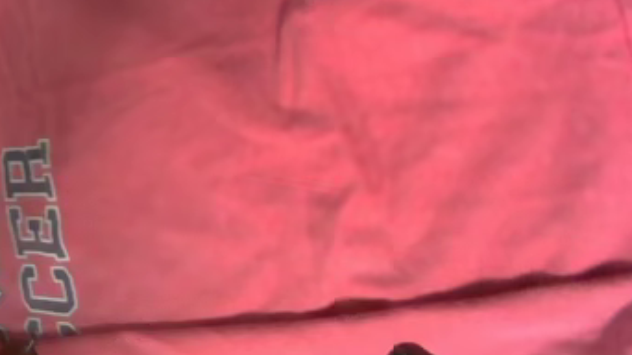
[request] Is pixel (x=50, y=117) set back farther from the camera than pixel (x=200, y=15)? Reply YES or NO.
[reply] YES.
[request] Depth reading at pixel (x=255, y=287)?
[reply] 30.0 centimetres.
[request] Give me the range from the camera to pixel (x=217, y=63).
[reply] 29.3 centimetres.
[request] Tell me which of pixel (x=169, y=176) and pixel (x=387, y=165) is more distant from the lens.
[reply] Pixel (x=169, y=176).
[request] What's the camera's distance to pixel (x=259, y=58)?
[reply] 28.4 centimetres.
[request] What is the Euclidean distance between pixel (x=200, y=15) and pixel (x=217, y=63)?
[reply] 2.6 centimetres.
